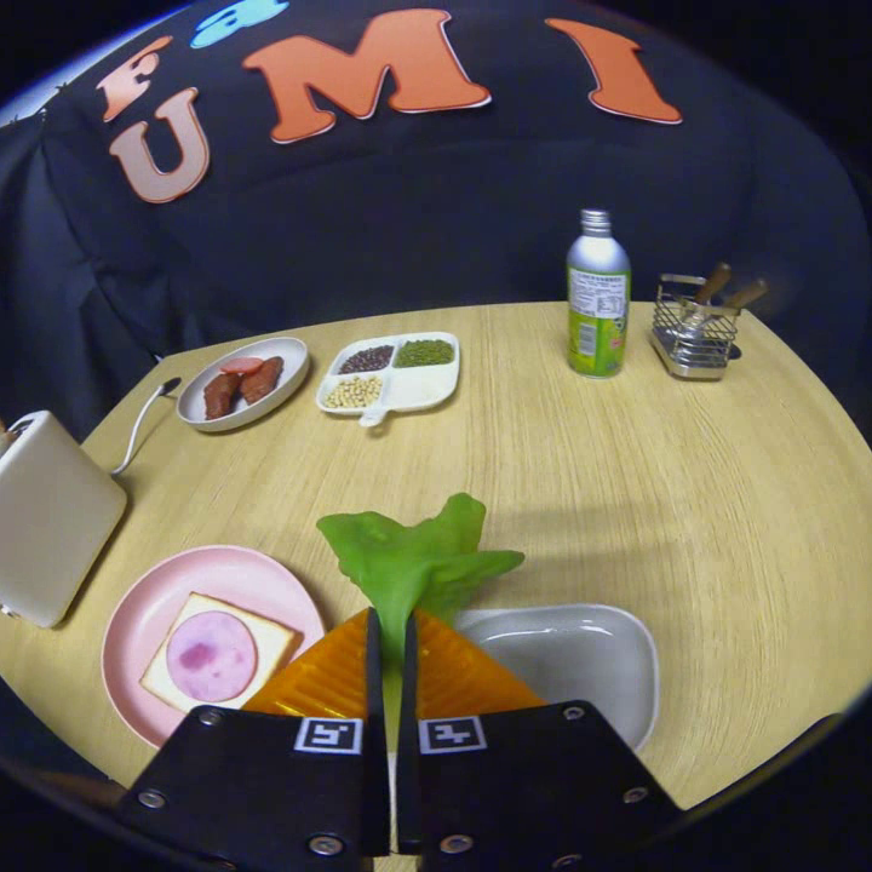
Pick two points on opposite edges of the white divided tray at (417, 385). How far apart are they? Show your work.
Actual span ≈ 17.5 cm
Edges: (315, 396), (461, 359)
Span in the image = √((461 − 315)² + (396 − 359)²) = 151 px
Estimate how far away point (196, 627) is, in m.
0.228
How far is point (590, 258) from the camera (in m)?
0.289
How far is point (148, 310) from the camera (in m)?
0.879
